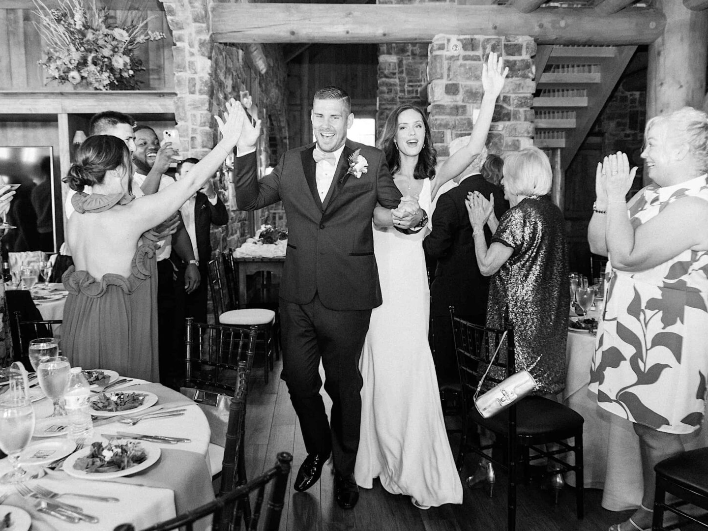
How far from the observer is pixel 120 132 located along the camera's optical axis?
3483mm

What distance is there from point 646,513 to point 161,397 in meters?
1.80

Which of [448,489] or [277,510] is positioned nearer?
[277,510]

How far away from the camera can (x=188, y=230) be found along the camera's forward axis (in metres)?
4.37

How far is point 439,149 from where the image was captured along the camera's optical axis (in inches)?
196

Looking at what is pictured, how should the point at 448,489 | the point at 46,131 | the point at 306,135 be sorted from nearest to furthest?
the point at 448,489
the point at 46,131
the point at 306,135

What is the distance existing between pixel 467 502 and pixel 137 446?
177cm

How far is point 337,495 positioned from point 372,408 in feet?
1.32

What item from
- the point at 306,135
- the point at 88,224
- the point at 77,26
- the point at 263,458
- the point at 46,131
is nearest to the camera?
the point at 88,224

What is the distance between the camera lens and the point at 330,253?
7.71ft

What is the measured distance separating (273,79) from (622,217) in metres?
8.64

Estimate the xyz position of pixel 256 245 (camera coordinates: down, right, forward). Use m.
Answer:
(-0.21, -1.01, 6.03)

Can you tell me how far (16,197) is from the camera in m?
5.57

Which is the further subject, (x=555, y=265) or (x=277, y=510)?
(x=555, y=265)

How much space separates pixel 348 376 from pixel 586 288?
4.32ft

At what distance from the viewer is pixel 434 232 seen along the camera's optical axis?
303cm

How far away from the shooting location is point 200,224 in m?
4.37

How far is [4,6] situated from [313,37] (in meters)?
3.05

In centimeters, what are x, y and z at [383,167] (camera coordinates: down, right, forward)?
(-40, 12, 241)

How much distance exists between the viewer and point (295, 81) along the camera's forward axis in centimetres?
1248

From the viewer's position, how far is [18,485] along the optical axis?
117 cm

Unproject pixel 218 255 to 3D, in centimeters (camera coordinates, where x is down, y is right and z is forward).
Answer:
(-9, -123, 528)

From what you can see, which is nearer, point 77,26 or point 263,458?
point 263,458
